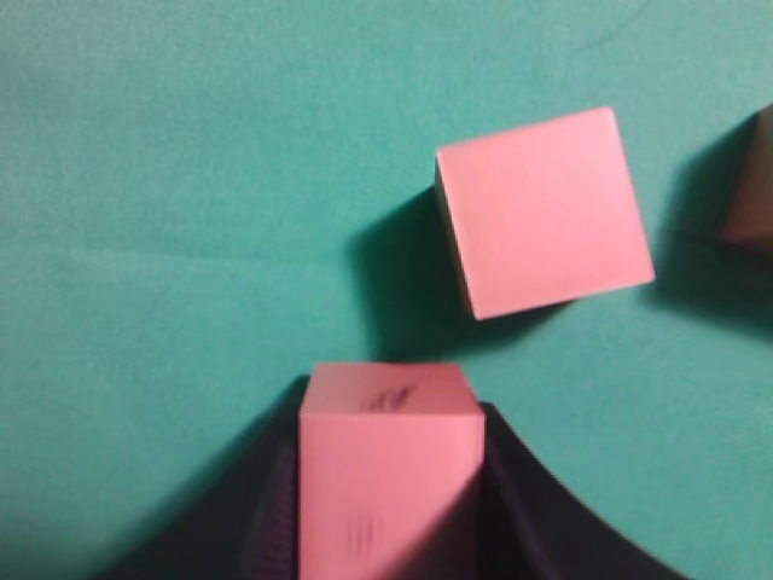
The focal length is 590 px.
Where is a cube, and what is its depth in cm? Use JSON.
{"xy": [540, 210], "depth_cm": 10.2}
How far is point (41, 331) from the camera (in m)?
0.140
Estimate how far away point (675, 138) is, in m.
0.131
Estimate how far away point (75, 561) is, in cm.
13.5
